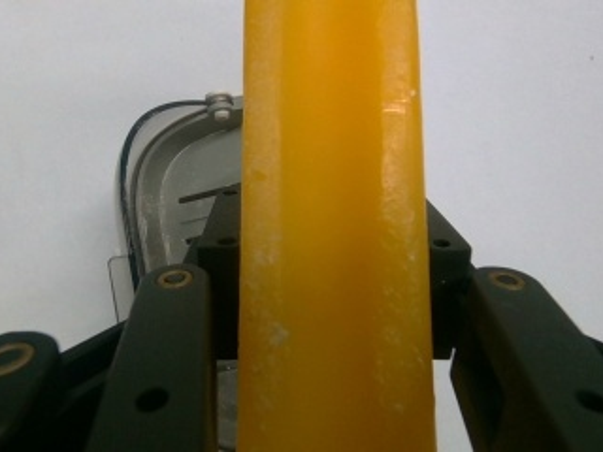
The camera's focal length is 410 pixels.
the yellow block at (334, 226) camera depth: 7.4 centimeters
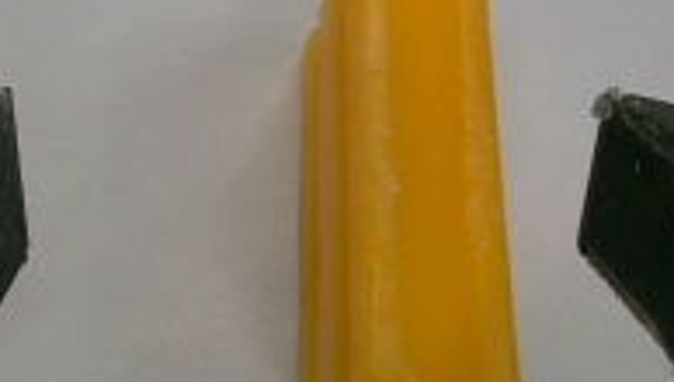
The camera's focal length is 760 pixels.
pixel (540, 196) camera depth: 22.9 centimeters
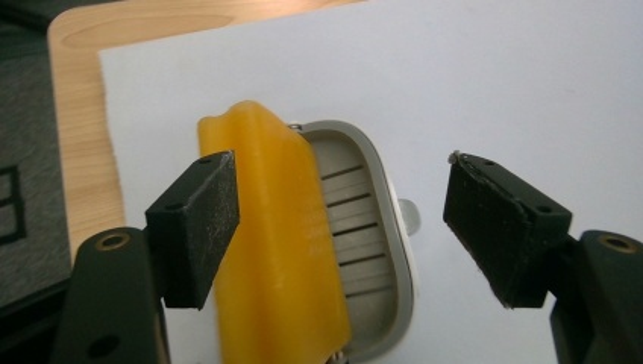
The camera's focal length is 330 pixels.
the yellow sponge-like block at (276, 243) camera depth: 12.4 centimeters
